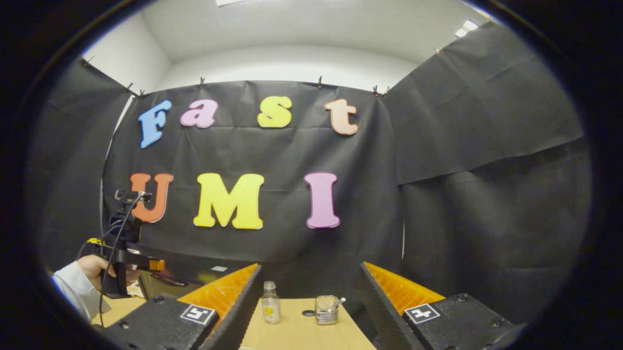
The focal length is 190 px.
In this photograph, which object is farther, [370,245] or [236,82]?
[236,82]

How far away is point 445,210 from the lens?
67.5 centimetres

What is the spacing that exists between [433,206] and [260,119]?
40.89 inches

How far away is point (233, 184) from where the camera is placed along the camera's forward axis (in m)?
0.897

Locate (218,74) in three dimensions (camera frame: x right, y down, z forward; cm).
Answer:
(-70.7, -90.6, 115.7)

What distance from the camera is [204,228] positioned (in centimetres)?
80.2

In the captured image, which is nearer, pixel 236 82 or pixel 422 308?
pixel 422 308

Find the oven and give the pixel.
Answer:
(188,271)

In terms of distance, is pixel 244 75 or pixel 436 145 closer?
pixel 436 145

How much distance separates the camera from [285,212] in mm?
891

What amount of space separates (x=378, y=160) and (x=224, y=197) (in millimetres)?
862

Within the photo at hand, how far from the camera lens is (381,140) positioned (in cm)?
109.8

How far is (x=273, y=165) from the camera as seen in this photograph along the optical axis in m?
0.962

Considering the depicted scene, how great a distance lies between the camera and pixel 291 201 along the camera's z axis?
912 millimetres

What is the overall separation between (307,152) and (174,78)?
1435 mm

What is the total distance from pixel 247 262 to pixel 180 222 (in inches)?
16.77

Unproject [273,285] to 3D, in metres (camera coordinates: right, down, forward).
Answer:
(-0.121, 0.393, 0.502)

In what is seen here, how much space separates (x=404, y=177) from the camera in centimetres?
97.7
